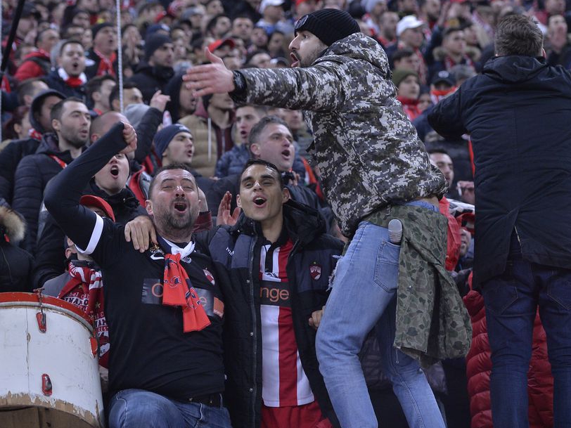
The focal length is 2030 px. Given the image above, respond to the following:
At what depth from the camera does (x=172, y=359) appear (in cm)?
1125

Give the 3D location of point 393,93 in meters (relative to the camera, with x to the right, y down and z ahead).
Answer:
(0.58, -0.65, 10.99)

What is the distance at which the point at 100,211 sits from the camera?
12.8 meters

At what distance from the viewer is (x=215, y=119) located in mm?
20225

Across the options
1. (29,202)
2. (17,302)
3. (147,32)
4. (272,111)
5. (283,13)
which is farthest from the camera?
(283,13)

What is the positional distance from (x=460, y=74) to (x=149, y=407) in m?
16.8

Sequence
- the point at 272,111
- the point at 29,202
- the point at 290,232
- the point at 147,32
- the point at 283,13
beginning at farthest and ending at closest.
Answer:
the point at 283,13
the point at 147,32
the point at 272,111
the point at 29,202
the point at 290,232

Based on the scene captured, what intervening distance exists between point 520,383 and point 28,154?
774 centimetres

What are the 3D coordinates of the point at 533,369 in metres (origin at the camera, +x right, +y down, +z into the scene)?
(1.55, 0.97, 12.78)

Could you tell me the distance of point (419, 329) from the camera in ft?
34.1

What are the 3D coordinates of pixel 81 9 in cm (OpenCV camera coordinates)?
(-308, -308, 3062)

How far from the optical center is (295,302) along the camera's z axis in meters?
12.0

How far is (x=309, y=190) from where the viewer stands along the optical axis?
16.1m

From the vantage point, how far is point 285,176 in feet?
51.8

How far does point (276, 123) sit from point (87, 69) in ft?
27.4

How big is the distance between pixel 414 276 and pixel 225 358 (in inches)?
73.3

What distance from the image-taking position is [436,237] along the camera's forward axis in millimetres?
10814

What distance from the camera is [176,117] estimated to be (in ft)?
71.9

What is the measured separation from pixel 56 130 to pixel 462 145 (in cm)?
495

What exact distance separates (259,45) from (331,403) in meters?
19.2

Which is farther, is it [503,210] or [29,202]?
[29,202]

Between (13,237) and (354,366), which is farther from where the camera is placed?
(13,237)

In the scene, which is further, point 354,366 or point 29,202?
point 29,202
